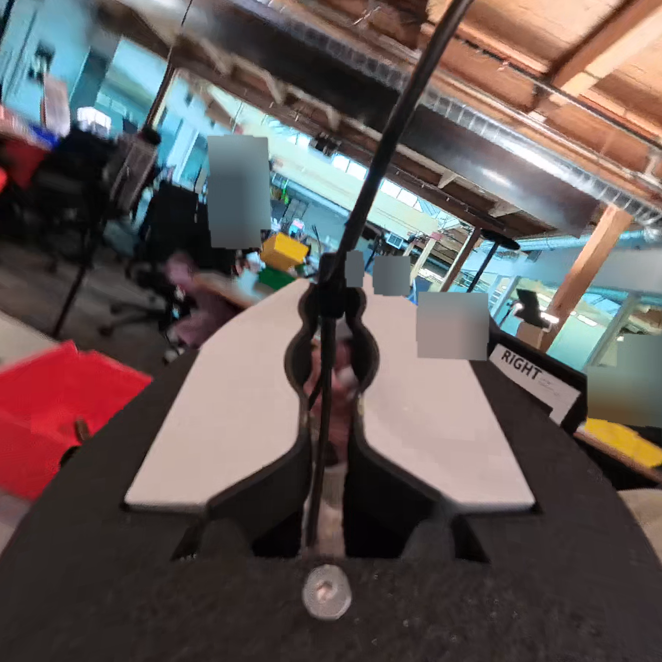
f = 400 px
depth order the point at (x=381, y=443) vs the point at (x=7, y=299) - farther	The point at (x=7, y=299).
the point at (x=7, y=299) to the point at (x=193, y=352) dist	2.78m.
the point at (x=150, y=358) distance to camera	2.44m.
the point at (x=627, y=287) z-depth	4.66m.
the point at (x=257, y=308) camera distance	0.11m.
nearest pick (the point at (x=357, y=92), the point at (x=193, y=352))	The point at (x=193, y=352).
distance the point at (x=150, y=358) to the point at (x=627, y=287)	5.11m.
